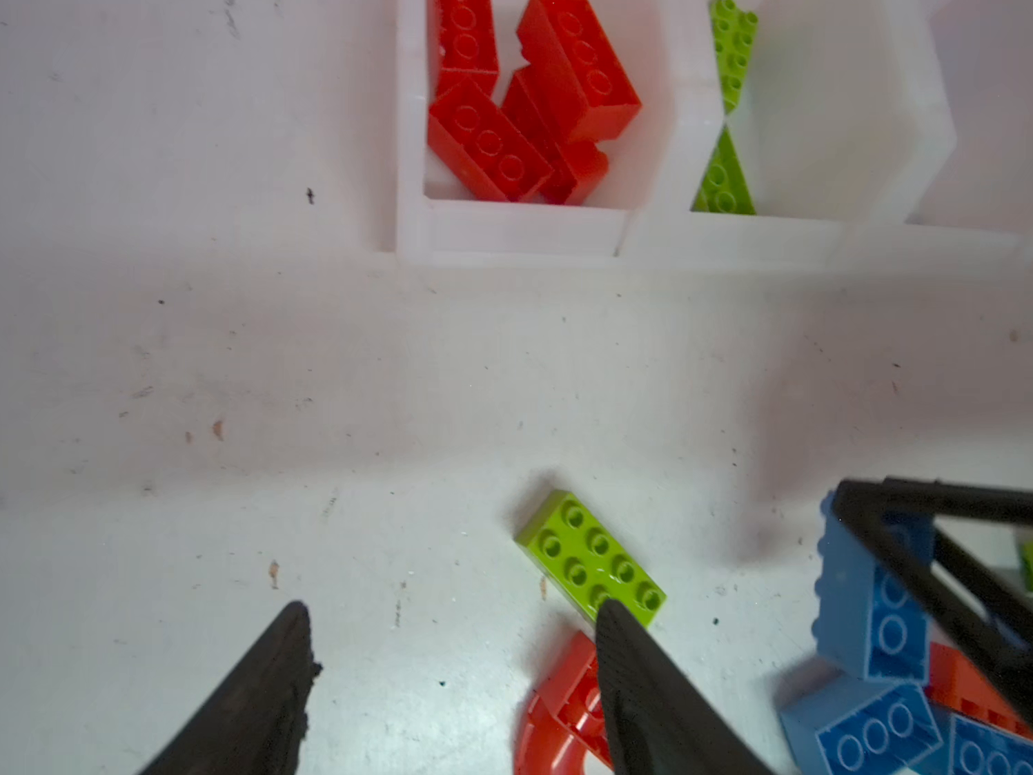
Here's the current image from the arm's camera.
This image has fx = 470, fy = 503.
Horizontal direction for moving the lime green lego near (567, 542) to the blue brick near (861, 729)? (left/right)
Answer in JSON. Answer: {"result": "right"}
The red lego near (590, 93) is where the blue brick near (861, 729) has to end up. Which way does it move, left or right? Answer in JSON. Answer: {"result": "left"}
Based on the photo, is the lime green lego near (567, 542) too wide to grip with fingers that open to 0.5in? Answer in JSON. Answer: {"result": true}
